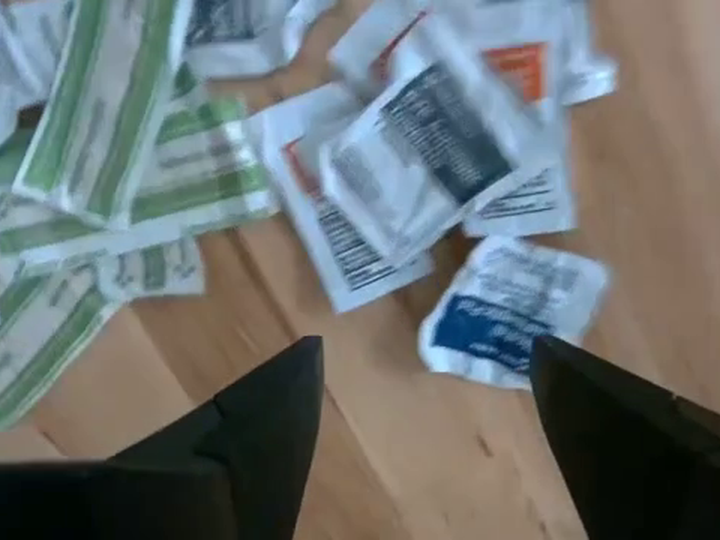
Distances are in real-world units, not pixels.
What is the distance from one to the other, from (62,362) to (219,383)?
0.172ft

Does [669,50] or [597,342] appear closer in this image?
[669,50]

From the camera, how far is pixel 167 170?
147 mm

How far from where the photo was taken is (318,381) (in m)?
0.099

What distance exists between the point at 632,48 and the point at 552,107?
2.7 centimetres

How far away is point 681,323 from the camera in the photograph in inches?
5.80

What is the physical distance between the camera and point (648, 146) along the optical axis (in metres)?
0.136

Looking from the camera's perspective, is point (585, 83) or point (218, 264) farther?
point (218, 264)

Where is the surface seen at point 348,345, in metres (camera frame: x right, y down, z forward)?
(-0.003, 0.025, 0.158)

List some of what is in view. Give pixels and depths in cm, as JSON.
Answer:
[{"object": "blue-printed packet", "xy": [515, 306], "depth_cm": 14.7}]

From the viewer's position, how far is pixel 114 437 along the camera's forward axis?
0.172 meters

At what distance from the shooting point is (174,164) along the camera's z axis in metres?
0.146

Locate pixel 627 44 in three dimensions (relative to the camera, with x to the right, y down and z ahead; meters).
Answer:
(0.075, -0.063, 0.130)

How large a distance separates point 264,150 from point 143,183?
0.037 metres

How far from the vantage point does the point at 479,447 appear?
0.163 meters

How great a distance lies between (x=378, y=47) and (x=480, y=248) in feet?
0.212

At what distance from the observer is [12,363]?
167mm
